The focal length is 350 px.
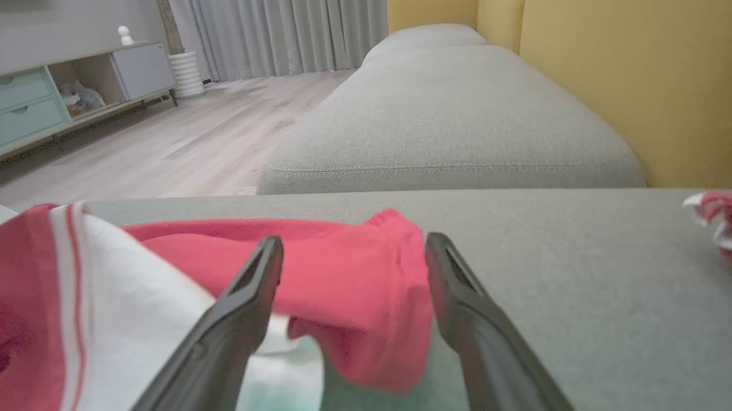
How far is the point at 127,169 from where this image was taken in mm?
1615

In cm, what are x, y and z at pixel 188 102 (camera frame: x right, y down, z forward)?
(-146.8, -85.4, 287.8)

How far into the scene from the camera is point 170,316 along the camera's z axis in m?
0.118

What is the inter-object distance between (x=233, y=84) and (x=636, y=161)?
359.7cm

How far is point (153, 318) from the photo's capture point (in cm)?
12.0

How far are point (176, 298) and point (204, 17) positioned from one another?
4140 millimetres

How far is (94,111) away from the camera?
2.153m

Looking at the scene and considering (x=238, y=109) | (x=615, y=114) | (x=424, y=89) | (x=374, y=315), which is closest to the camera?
(x=374, y=315)

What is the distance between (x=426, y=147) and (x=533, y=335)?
358 millimetres

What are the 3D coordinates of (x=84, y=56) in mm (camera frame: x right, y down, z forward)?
(-1701, -902, 2037)

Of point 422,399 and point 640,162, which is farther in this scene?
point 640,162

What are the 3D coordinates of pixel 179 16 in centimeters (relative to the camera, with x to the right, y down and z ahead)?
(-176.1, -178.8, 327.3)

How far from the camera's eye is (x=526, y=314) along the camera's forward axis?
0.181 m

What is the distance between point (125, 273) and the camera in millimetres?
129

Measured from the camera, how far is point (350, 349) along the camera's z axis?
127 mm

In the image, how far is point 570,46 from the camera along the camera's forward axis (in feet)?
2.623

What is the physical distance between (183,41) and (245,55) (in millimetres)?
578

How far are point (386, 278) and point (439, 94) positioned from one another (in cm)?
57.7

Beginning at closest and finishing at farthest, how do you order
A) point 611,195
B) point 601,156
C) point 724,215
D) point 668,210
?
point 724,215 → point 668,210 → point 611,195 → point 601,156

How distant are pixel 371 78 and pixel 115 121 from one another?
2.550 meters

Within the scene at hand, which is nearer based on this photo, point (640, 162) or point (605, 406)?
point (605, 406)

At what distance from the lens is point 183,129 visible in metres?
2.133

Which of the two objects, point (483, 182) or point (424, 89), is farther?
point (424, 89)
